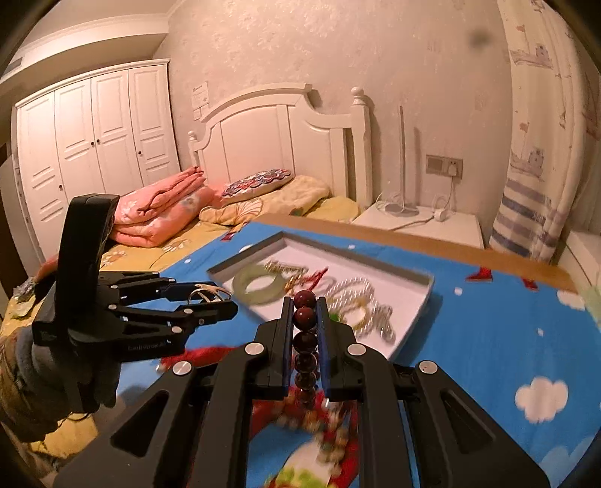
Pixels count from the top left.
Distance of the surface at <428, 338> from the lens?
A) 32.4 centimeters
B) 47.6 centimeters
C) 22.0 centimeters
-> C
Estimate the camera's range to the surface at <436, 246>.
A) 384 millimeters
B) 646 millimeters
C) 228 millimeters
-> A
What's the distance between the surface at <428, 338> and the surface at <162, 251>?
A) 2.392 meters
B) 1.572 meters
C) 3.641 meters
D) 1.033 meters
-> D
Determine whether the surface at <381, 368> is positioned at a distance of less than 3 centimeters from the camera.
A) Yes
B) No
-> B
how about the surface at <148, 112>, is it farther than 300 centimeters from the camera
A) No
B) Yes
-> A
